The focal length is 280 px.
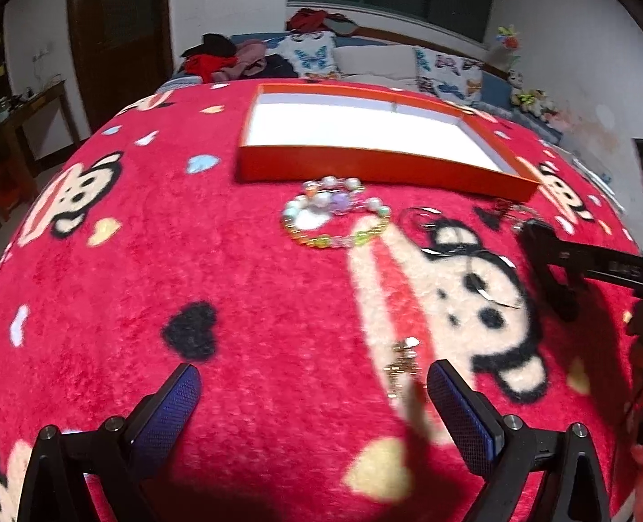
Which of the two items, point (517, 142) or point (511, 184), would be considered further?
point (517, 142)

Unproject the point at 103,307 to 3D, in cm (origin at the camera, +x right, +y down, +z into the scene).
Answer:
(-12.8, 2.4, 12.4)

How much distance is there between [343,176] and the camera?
0.209 m

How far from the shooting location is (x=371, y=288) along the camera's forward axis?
0.150 meters

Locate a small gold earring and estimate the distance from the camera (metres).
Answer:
(403, 367), 0.122 metres

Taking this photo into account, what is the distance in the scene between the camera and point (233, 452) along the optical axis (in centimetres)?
9.0

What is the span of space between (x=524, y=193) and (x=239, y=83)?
47.6 cm

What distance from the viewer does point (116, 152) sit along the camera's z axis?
0.802 ft

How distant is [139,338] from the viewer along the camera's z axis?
0.382 feet

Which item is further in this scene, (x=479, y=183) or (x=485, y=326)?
(x=479, y=183)

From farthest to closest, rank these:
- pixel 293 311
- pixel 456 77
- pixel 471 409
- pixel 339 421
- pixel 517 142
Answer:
pixel 456 77 > pixel 517 142 > pixel 293 311 > pixel 339 421 > pixel 471 409

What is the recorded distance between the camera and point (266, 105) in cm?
31.4

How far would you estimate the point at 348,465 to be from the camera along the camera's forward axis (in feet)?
0.298

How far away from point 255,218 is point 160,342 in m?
0.098

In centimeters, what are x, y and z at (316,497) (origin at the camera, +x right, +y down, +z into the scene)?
(-0.1, 9.4, 8.1)

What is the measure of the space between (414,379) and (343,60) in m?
1.857

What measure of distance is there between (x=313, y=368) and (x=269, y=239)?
83 millimetres

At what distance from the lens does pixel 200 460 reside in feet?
0.279
